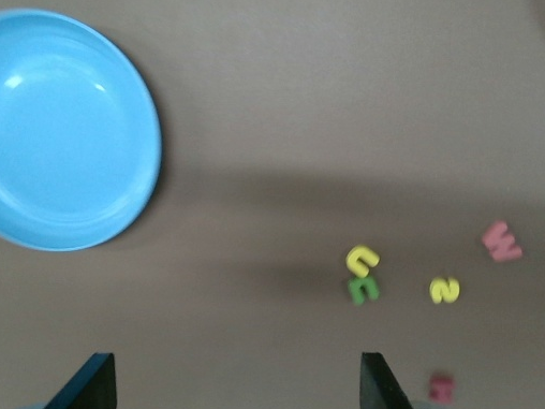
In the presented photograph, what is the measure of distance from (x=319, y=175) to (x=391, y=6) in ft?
0.478

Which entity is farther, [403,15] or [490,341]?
[490,341]

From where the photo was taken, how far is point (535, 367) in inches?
15.73

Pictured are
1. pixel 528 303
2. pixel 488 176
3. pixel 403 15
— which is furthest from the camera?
pixel 528 303

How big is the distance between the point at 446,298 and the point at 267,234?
0.570 ft

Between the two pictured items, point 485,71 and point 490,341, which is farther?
point 490,341

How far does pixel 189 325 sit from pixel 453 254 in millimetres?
255

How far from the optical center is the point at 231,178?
1.200 feet

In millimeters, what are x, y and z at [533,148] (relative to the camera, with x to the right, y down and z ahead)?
(220, -47, 352)

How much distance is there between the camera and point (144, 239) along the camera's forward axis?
38.2 centimetres

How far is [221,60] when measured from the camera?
343 mm

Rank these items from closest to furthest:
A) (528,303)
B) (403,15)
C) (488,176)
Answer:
1. (403,15)
2. (488,176)
3. (528,303)

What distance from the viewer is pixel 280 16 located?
0.334 m

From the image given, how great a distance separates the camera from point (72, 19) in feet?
1.025

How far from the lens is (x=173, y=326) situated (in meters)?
0.402

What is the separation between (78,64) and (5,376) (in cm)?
32.6

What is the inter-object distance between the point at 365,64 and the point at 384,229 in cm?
14.2

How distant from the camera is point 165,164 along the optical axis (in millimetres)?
364

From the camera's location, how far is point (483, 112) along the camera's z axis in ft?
1.135

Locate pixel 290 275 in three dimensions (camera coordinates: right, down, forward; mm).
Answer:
(16, 66, 385)

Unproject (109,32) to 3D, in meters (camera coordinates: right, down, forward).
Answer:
(-0.135, -0.142, 0.340)

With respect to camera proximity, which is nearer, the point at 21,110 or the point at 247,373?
the point at 21,110

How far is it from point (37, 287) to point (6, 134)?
147 mm
